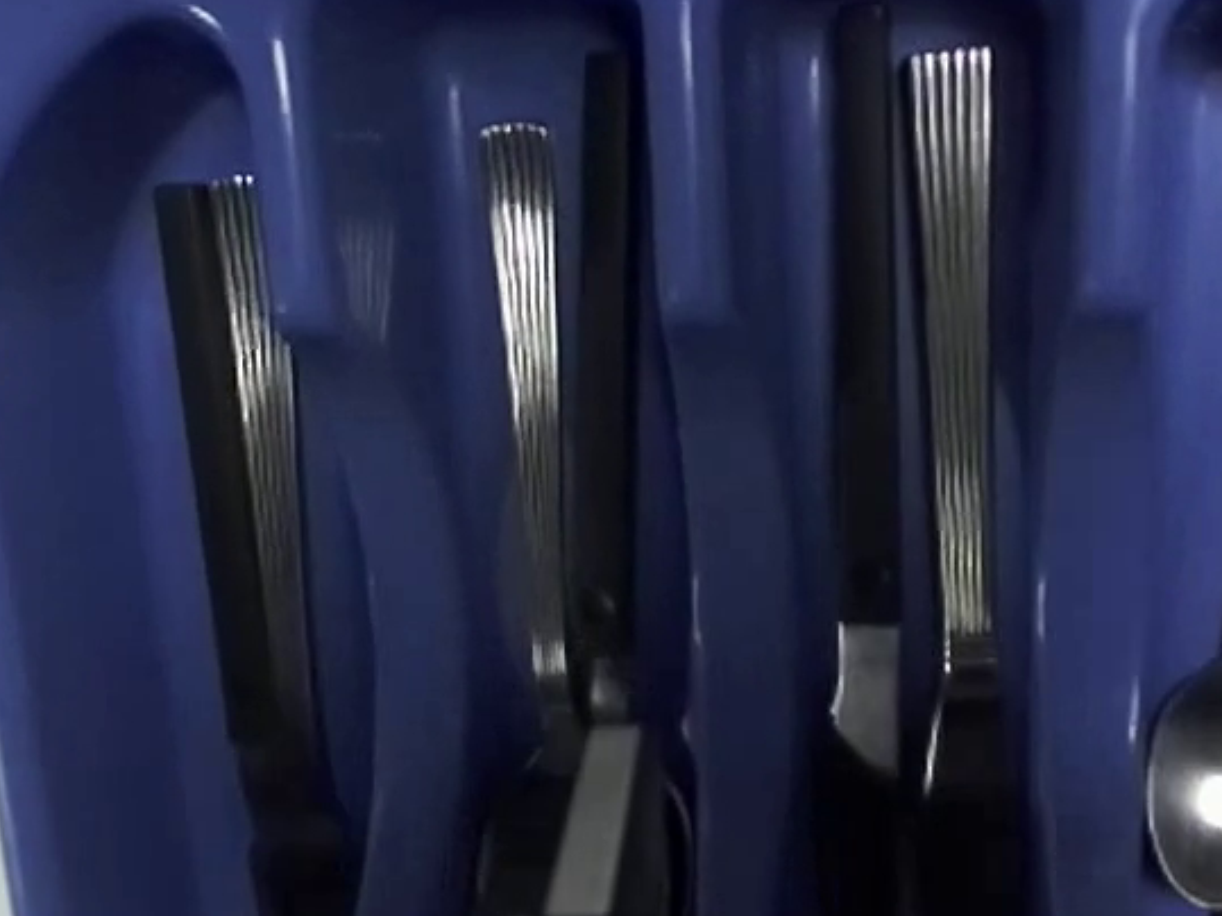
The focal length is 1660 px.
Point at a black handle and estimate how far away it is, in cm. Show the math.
Position in the image: (867, 418)
Edges: (859, 5), (869, 624)
Apparent size = sqrt((869 - 859)^2 + (624 - 5)^2) = 619 px
True size ≈ 11.1 cm
Depth = focal length * true size / apparent size = 1660 * 11.1 / 619 = 29.8 cm
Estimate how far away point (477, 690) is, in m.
0.329
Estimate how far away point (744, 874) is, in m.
0.323
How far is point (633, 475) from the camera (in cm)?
31.4
